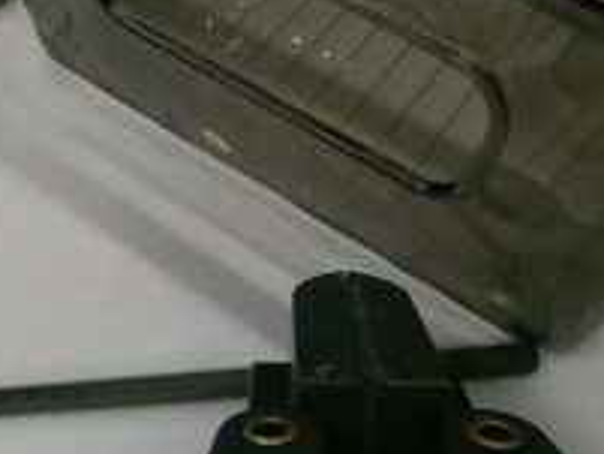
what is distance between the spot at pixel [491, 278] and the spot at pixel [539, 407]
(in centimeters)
approximately 2.9 cm
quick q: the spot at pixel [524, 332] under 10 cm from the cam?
no
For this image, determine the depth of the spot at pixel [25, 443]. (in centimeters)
approximately 12.2 cm
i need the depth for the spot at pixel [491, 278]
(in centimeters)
approximately 12.6 cm
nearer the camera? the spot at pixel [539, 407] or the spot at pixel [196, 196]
the spot at pixel [539, 407]
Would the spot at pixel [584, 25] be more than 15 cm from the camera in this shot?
no
